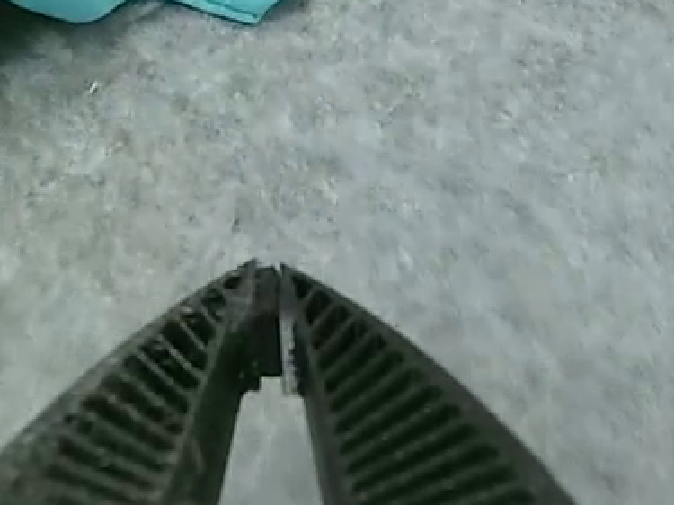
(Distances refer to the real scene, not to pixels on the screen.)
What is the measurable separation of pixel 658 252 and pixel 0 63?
21.2cm

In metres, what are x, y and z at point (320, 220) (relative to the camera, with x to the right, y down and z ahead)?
(-0.005, -0.009, 0.232)

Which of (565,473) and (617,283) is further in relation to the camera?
(617,283)

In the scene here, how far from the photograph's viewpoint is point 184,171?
222 millimetres

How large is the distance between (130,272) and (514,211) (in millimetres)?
122

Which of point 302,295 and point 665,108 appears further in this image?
point 665,108

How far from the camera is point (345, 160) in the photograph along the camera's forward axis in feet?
0.795

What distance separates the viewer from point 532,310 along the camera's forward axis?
24.9 centimetres

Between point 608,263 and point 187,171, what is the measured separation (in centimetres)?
13.7

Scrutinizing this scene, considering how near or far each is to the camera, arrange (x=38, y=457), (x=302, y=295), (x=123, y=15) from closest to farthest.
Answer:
1. (x=38, y=457)
2. (x=302, y=295)
3. (x=123, y=15)

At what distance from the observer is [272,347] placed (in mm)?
132

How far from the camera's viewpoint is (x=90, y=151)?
0.214 m

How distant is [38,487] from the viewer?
8.9 centimetres

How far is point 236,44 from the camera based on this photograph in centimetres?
24.2

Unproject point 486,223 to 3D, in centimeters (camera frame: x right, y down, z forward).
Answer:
(4.6, -0.9, 25.4)

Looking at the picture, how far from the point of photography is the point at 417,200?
0.247m

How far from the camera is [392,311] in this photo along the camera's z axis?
0.759 feet

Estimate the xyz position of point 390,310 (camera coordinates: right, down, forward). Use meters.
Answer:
(0.015, 0.016, 0.231)

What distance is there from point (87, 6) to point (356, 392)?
150 mm

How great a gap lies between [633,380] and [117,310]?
155 mm

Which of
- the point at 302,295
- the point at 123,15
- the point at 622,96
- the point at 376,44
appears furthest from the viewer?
the point at 622,96

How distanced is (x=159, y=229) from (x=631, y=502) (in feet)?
0.503

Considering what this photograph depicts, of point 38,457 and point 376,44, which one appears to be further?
point 376,44
